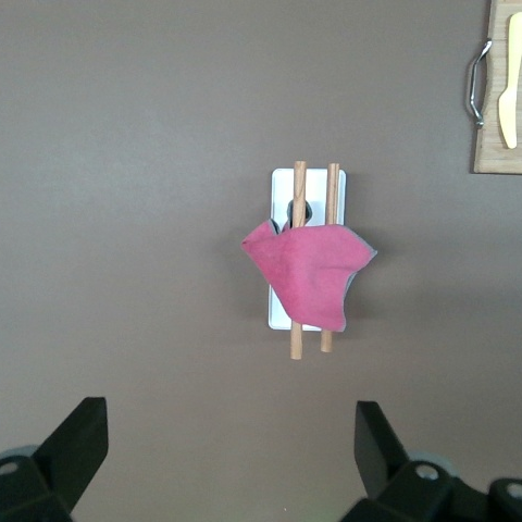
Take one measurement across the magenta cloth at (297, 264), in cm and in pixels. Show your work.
Actual size: about 14.6 cm
Edge pixels: (242, 241), (349, 286)
Apparent size = sqrt((349 - 242)^2 + (286 - 241)^2) = 116 px
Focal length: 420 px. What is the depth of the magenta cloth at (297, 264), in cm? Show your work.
Distance from the camera = focal length * actual size / apparent size = 420 * 14.6 / 116 = 52.9 cm
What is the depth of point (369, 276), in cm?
63.7
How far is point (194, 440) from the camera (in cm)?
69.1
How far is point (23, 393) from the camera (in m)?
0.694
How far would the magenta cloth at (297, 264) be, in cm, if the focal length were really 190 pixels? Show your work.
Distance from the camera = focal length * actual size / apparent size = 190 * 14.6 / 116 = 23.9 cm
